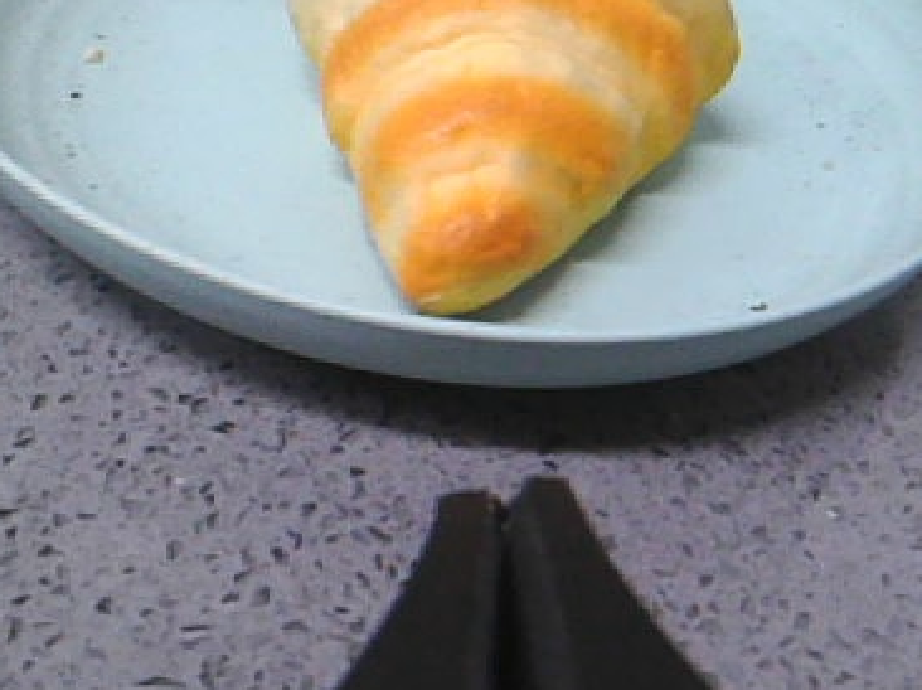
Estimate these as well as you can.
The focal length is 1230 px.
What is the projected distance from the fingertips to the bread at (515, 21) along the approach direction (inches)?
4.3

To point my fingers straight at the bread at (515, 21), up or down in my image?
up

